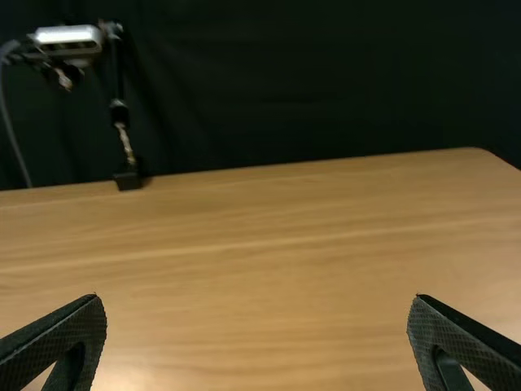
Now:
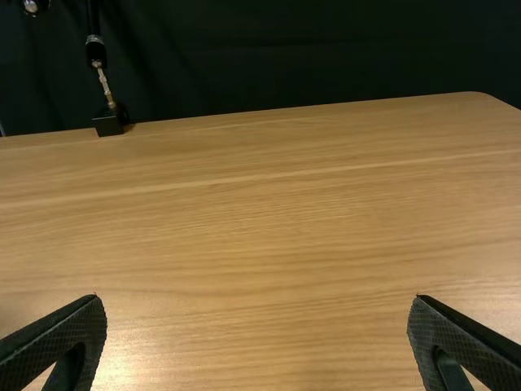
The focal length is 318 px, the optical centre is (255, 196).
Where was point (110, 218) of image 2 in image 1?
[131, 284]
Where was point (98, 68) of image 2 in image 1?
[121, 128]
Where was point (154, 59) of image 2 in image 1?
[171, 116]
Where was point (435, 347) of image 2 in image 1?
on the gripper
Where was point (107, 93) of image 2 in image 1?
[127, 150]
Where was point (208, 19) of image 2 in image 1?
[223, 81]
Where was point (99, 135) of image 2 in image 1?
[119, 189]
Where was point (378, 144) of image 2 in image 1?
[385, 207]
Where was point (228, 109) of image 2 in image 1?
[240, 160]
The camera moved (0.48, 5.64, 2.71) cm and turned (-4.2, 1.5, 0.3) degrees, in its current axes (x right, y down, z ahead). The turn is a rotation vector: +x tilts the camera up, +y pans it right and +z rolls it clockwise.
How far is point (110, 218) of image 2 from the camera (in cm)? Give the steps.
Same point in image 1: (131, 284)
Lens distortion: small
With the camera's turn undone = (131, 284) rotated by (4.2, -1.5, -0.3) degrees = (124, 261)
Parallax in y = 261 - 218 = 43 px
Pixels from centre = 261 - 196 = 65 px
Depth = (focal length × move down - pixels from centre × move ahead) / parallax = (318 × 5.64 - 65 × 2.71) / 43 = (1793.52 - 176.15) / 43 = 1617.37 / 43 = 37.6 cm
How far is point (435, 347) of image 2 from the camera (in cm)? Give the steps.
Same point in image 1: it moves with the camera, so can't triangulate
Depth ≈ 8.0 cm
